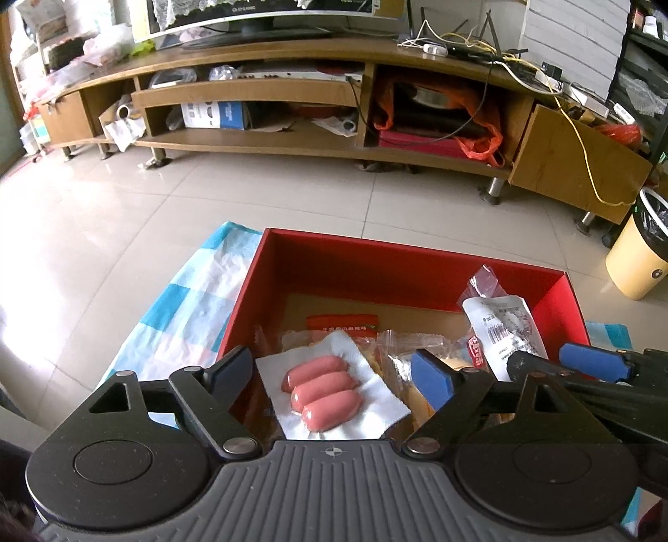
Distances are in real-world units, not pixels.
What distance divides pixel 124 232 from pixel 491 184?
1.06 m

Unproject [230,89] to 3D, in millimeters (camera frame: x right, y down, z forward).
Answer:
(-257, -482, 644)

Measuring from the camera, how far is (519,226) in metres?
0.79

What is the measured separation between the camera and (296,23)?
750 mm

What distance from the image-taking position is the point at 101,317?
561 millimetres

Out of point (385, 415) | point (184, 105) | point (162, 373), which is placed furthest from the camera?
point (184, 105)

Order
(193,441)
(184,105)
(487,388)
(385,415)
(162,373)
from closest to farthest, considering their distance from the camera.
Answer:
(193,441), (487,388), (385,415), (162,373), (184,105)

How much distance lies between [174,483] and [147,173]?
44.76 inches

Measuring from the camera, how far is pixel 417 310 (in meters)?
0.29

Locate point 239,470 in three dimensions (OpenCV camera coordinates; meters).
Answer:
(-0.018, 0.037, 0.051)

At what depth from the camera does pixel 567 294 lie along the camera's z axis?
0.23 metres

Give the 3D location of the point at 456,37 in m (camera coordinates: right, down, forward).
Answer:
(0.361, -0.714, 0.651)

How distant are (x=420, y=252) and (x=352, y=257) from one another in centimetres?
5.6

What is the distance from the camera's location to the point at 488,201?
83.2 centimetres

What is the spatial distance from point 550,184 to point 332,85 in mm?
600

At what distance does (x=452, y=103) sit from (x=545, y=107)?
247 millimetres

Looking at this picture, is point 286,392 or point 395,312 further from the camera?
point 395,312

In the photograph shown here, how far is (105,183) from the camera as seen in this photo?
888 millimetres

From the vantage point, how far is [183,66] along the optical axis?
1.990 ft

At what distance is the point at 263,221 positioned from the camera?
0.75 metres

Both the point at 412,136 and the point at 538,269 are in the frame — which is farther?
the point at 412,136

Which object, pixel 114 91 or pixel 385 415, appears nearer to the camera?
pixel 385 415

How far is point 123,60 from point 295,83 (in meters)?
0.92
